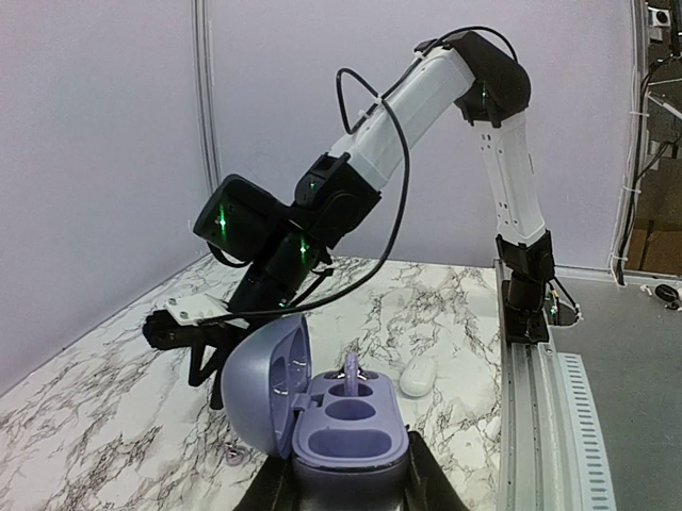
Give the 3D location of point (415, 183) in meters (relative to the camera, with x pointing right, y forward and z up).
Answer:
(0.147, 0.762, 0.172)

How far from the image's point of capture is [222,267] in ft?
2.68

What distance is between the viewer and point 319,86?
751mm

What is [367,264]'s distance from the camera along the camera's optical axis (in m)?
0.79

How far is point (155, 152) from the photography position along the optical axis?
72.9cm

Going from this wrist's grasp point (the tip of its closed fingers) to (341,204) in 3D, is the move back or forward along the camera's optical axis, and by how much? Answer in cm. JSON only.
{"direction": "forward", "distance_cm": 24.4}

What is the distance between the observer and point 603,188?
2.009ft

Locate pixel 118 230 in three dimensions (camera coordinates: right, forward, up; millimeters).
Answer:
(-489, 661, 68)

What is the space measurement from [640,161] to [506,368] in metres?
0.53

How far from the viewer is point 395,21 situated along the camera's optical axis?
63.7 cm

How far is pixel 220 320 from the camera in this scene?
318 millimetres

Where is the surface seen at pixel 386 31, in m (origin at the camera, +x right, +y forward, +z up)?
(0.082, 0.652, 0.489)

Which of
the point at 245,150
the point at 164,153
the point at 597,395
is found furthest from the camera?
the point at 245,150

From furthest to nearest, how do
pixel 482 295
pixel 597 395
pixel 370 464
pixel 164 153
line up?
pixel 164 153
pixel 482 295
pixel 597 395
pixel 370 464

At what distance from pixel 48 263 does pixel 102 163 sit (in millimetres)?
231

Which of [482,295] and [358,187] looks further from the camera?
[482,295]

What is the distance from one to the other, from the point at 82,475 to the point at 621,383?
68.8cm

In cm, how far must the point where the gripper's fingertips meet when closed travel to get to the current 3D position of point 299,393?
2.2

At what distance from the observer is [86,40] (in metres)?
0.49

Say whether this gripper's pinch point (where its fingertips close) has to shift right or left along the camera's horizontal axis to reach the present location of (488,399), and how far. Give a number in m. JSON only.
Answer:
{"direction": "right", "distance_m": 0.169}

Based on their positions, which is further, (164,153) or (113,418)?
(164,153)

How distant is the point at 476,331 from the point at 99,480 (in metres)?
0.55

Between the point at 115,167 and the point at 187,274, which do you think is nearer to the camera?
the point at 115,167

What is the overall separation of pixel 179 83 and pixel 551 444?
1.01m

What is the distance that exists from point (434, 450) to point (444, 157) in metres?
0.58

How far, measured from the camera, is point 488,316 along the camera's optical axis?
1.824 feet

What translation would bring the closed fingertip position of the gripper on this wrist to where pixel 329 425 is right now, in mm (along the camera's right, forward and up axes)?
(-5, -13, 14)
